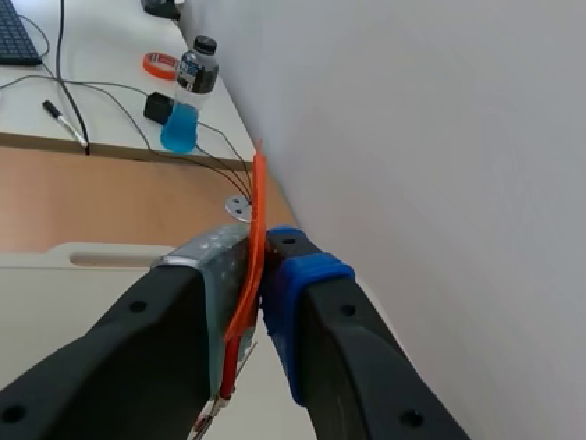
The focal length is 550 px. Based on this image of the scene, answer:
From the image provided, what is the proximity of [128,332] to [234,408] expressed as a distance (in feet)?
1.275

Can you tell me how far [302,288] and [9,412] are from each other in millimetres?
52

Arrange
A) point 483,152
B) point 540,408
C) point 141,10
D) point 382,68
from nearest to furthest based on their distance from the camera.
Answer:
point 540,408
point 483,152
point 382,68
point 141,10

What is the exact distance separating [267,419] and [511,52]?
1.634ft

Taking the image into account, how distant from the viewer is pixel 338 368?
0.257 feet

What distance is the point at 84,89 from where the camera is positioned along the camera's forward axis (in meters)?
1.079

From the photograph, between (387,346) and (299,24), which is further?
(299,24)

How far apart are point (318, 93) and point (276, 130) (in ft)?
0.520

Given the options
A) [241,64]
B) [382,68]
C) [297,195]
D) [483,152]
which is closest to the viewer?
[483,152]

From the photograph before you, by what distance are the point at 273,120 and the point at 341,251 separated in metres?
0.363

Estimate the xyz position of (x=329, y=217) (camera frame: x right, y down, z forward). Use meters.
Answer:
(0.064, -0.003, 0.952)

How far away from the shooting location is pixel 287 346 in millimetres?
108

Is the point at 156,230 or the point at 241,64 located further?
the point at 241,64

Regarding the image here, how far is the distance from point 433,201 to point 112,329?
69.4cm

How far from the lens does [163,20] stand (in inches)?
57.97

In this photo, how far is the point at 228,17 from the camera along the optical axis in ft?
4.458

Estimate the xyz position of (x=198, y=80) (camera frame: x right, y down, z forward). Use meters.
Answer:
(-0.163, -0.242, 0.957)

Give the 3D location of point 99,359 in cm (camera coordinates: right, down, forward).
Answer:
(-2.6, 1.9, 7.4)

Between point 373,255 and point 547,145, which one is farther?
point 373,255

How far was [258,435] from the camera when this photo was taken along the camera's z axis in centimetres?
43.3

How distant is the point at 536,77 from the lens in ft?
1.995

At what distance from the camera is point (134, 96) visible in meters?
1.128

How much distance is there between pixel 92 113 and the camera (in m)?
1.033
